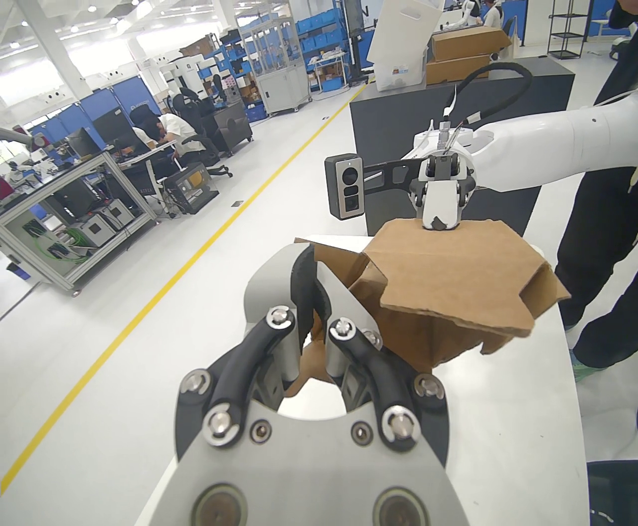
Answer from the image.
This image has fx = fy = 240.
The actual distance between the dark counter seen at (389, 124) and the spot at pixel (268, 192) is close to 1.9 meters.
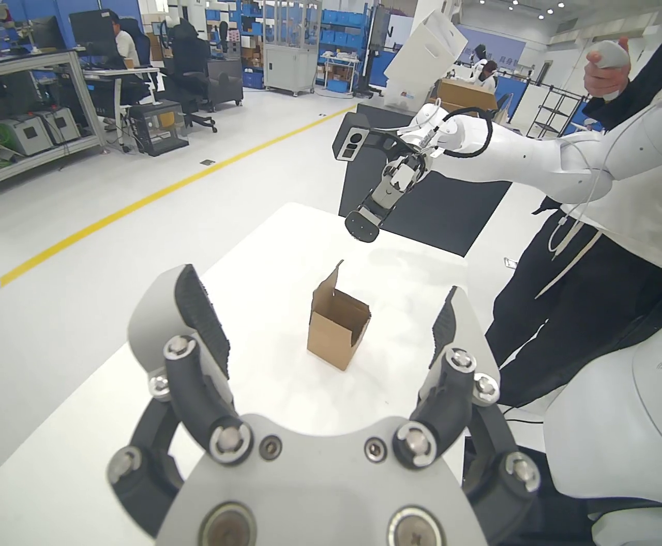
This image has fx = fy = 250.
The actual distance between the dark cabinet seen at (439, 218) and the spot at pixel (256, 426) is close to 1.4 meters.
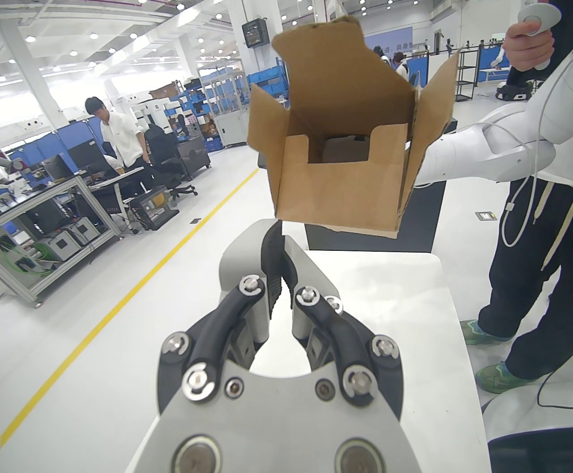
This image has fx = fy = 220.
The actual distance between the spot at pixel (220, 138) and the spot at pixel (195, 7) is close to 3.2 meters.
